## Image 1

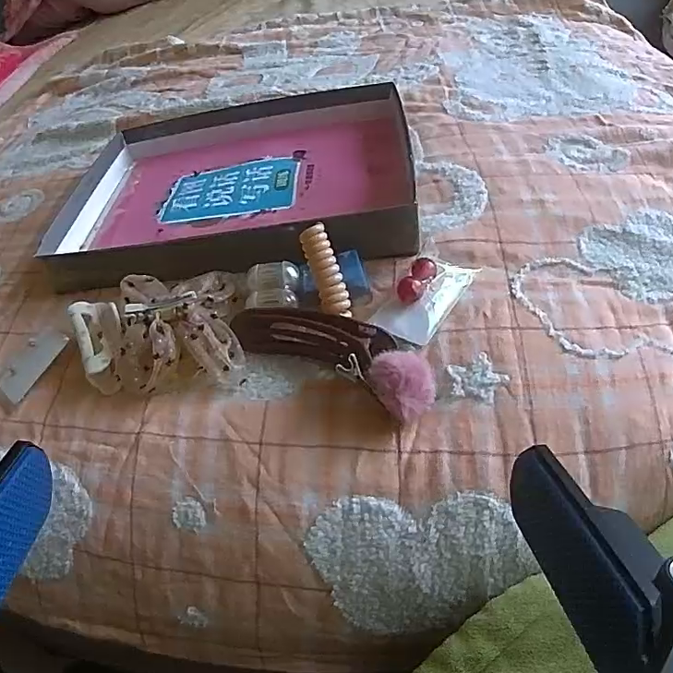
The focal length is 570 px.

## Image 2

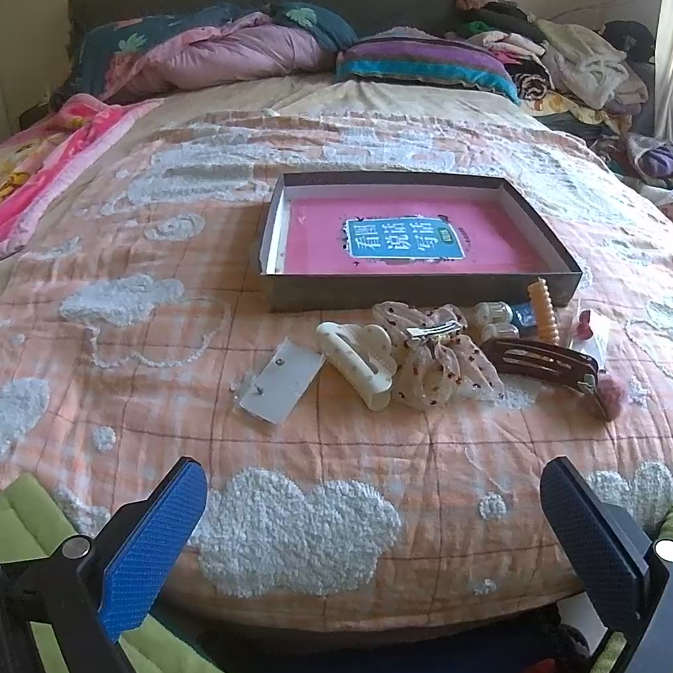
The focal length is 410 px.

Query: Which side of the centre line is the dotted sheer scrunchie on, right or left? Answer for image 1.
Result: left
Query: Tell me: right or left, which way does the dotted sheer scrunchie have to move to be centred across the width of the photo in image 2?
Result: left
